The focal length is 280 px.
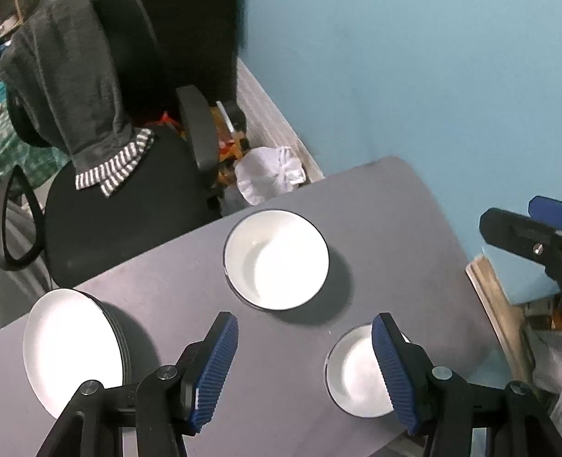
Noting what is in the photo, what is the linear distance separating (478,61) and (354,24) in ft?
0.803

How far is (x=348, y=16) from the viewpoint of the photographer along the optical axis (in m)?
0.394

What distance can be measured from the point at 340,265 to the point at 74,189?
695 millimetres

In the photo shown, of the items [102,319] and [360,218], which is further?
[360,218]

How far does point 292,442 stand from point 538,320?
1.400ft

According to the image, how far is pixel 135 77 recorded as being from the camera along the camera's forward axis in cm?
57.7

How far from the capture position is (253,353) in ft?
1.025

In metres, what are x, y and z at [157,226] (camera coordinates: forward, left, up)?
(0.590, 0.277, 0.006)

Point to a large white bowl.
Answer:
(277,260)

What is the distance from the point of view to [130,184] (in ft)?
2.044

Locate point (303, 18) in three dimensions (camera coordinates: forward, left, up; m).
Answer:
(0.501, -0.039, 0.470)

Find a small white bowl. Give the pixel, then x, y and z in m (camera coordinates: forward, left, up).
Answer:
[355,375], at (0.302, -0.089, -0.179)

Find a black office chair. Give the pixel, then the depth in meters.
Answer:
(121, 191), 0.615 meters

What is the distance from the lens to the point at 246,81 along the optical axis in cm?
95.4

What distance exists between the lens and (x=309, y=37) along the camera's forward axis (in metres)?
0.524

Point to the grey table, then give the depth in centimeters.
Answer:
(286, 440), 27.1 centimeters

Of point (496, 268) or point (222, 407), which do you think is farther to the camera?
point (496, 268)

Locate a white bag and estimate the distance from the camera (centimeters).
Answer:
(268, 173), 79.3 centimeters

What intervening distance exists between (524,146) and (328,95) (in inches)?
17.16

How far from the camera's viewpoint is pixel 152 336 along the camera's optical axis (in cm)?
30.6

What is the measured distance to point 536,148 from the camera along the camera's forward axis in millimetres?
218

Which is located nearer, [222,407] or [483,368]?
[222,407]
